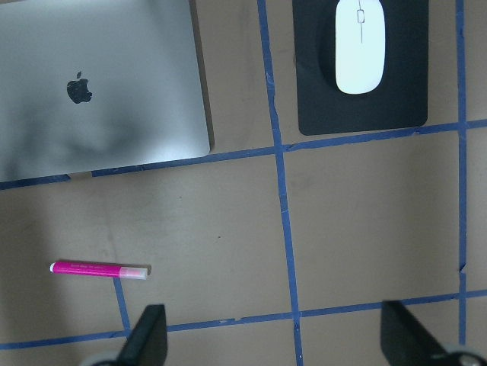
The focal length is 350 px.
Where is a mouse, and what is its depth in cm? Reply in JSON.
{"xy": [359, 18], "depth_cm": 41.2}
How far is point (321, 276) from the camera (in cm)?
49.8
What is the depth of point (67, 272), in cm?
49.2
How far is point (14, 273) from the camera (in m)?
0.501
